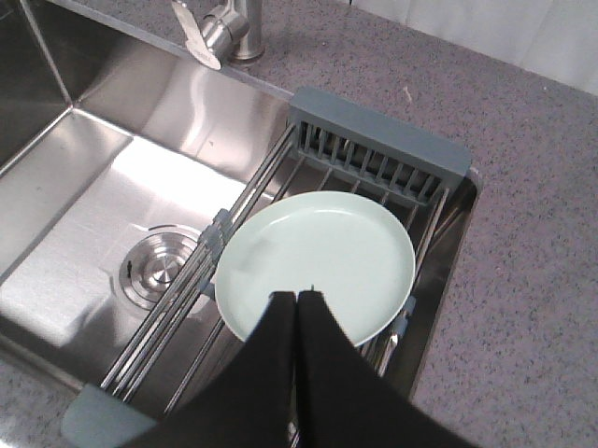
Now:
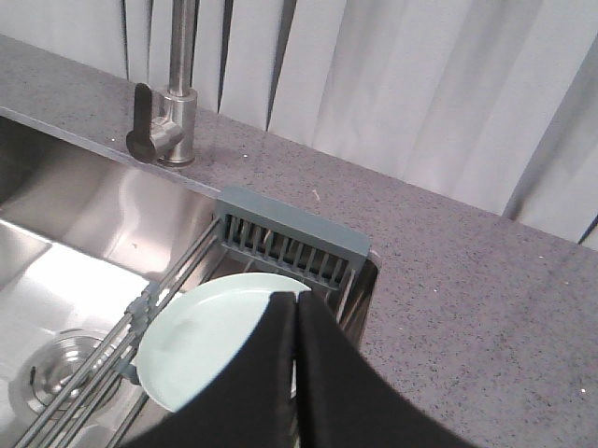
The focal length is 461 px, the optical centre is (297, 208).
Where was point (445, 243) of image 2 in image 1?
[567, 154]
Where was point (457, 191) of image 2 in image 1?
[592, 82]
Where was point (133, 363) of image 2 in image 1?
[212, 282]
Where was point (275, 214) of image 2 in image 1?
[355, 123]
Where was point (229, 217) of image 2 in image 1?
[304, 123]
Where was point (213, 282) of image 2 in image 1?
[287, 200]
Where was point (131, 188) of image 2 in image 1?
[201, 85]
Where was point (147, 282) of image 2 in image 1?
[226, 180]
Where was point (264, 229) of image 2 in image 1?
[343, 138]
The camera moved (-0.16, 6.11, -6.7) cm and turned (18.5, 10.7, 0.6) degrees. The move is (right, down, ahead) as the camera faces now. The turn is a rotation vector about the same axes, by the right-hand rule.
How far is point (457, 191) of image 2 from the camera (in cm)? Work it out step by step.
Same point in image 1: (592, 82)
Lens distortion: small
With the camera's turn undone = (592, 82) rotated by (-18.5, -10.7, -0.6) degrees = (475, 236)
Disparity in y = 236 - 191 = 45 px
Pixels from centre = 236 - 208 = 28 px
Depth = (focal length * move down - pixels from centre * move ahead) / disparity = (461 * 6.11 - 28 * (-6.7)) / 45 = (2816.71 - (-187.6)) / 45 = 3004.31 / 45 = 66.8 cm
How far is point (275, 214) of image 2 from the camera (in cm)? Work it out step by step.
Same point in image 1: (355, 123)
Lens distortion: small
With the camera's turn undone = (355, 123) rotated by (-18.5, -10.7, -0.6) degrees = (268, 274)
Disparity in y = 274 - 214 = 60 px
Pixels from centre = 274 - 208 = 66 px
Depth = (focal length * move down - pixels from centre * move ahead) / disparity = (461 * 6.11 - 66 * (-6.7)) / 60 = (2816.71 - (-442.2)) / 60 = 3258.91 / 60 = 54.3 cm
